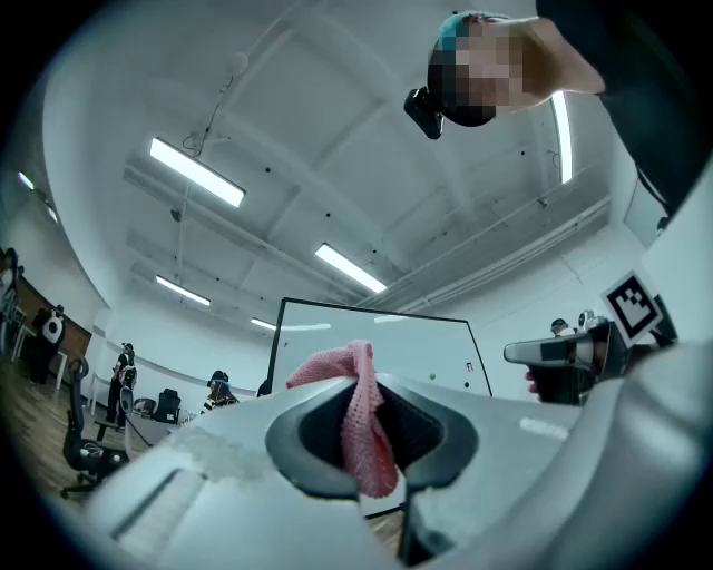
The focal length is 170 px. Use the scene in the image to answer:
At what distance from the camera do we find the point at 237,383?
336.3 cm

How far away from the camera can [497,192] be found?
2.04 metres

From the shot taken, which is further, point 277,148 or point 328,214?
point 328,214

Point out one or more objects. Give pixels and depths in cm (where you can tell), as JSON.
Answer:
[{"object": "whiteboard", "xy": [379, 345], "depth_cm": 73.6}, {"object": "pink cloth", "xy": [362, 423]}]

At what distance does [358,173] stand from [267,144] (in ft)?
3.94

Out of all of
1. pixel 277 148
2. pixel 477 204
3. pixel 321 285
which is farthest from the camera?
pixel 321 285

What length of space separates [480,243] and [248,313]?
18.145ft

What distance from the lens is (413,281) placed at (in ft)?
10.14

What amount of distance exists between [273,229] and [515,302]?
3905 millimetres

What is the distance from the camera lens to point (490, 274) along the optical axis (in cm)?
207.9

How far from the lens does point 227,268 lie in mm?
2868

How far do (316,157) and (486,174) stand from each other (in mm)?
2406

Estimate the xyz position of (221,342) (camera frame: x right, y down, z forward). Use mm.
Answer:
(-3706, 1439, 3611)

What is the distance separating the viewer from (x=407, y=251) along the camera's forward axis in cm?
302.2

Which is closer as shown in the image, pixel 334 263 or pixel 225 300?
pixel 334 263

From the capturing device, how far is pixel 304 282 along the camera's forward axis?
309.7cm

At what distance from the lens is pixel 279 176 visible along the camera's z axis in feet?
6.07

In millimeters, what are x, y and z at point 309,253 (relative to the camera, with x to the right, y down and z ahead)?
(-916, -629, 2895)
